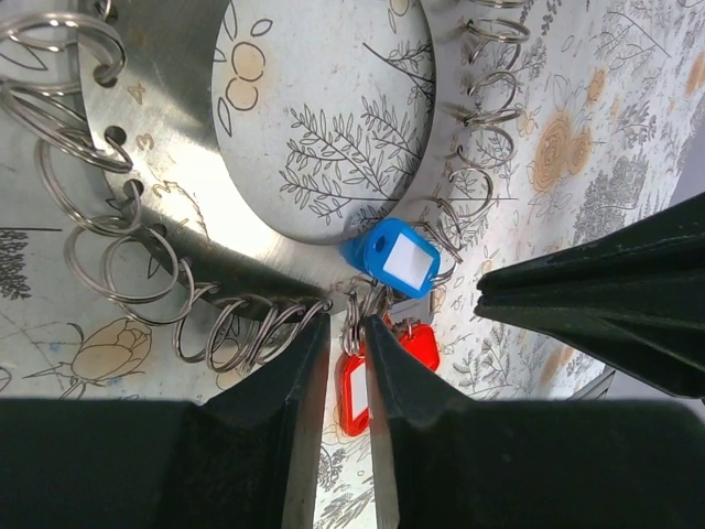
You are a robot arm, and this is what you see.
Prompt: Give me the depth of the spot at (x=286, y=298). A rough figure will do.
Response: 14 centimeters, roughly.

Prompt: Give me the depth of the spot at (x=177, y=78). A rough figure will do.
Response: 10 centimeters, roughly.

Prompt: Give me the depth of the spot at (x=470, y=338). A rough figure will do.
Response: 25 centimeters, roughly.

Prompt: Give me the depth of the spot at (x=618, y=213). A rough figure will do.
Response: 38 centimeters, roughly.

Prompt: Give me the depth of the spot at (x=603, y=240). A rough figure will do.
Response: 13 centimeters, roughly.

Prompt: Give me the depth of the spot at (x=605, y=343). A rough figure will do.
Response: 15 centimeters, roughly.

